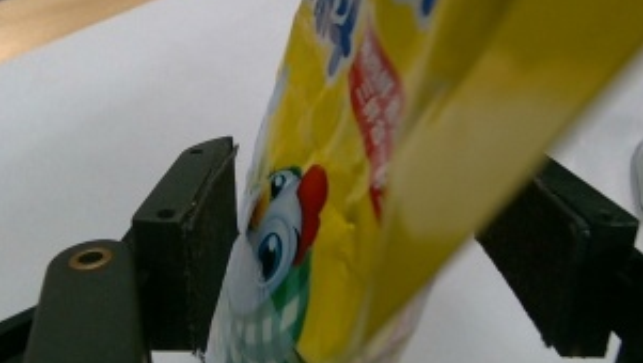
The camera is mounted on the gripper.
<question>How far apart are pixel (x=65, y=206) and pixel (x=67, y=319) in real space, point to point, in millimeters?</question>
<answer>141</answer>
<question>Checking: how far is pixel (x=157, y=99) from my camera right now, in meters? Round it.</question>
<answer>0.23</answer>
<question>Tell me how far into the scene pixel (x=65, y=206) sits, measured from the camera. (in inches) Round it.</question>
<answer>7</answer>
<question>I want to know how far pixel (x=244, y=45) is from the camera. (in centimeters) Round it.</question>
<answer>27</answer>
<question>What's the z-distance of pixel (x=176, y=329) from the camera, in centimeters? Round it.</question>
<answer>8</answer>
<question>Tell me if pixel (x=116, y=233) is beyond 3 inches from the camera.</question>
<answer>yes</answer>
